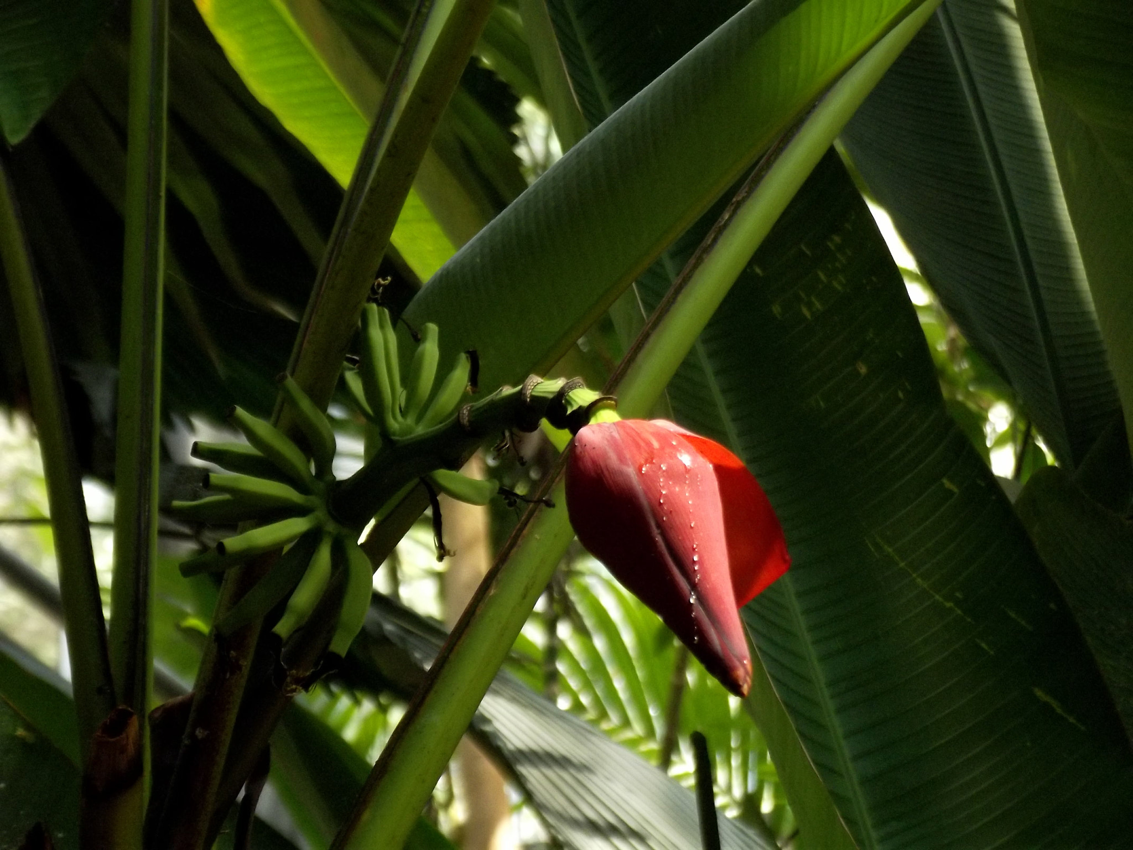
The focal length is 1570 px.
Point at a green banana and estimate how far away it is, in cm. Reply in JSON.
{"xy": [249, 544], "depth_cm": 96.6}
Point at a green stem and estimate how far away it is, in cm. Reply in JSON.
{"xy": [442, 446], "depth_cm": 96.8}
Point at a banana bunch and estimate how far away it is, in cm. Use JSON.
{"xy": [281, 523], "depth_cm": 99.0}
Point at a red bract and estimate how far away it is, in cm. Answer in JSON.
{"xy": [677, 530], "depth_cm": 83.2}
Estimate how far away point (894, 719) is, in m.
1.345
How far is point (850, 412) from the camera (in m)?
1.394
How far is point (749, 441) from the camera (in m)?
1.419
